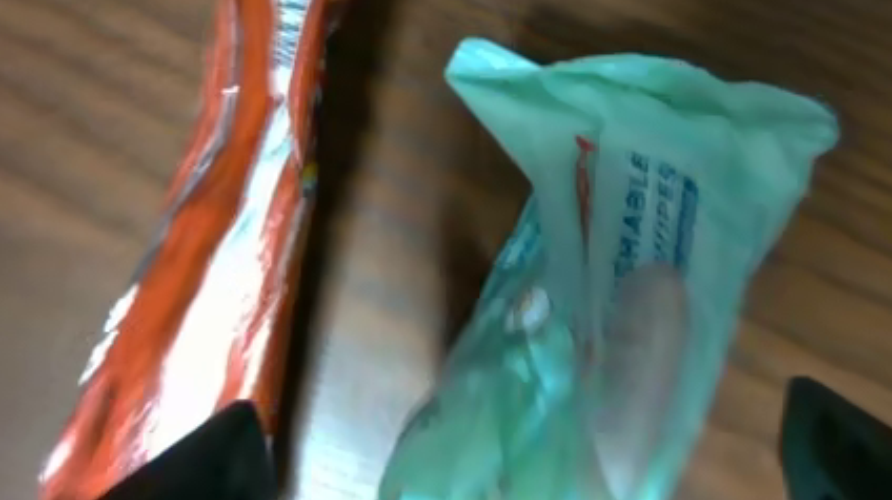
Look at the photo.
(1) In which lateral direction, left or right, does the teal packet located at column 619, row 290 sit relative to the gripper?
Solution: right
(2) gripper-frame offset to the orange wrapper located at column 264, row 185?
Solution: left by 4.6cm, up by 2.0cm, forward by 4.7cm
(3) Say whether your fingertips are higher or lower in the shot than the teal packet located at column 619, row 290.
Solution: lower
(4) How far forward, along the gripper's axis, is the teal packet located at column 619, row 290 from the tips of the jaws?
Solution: about 3.0cm
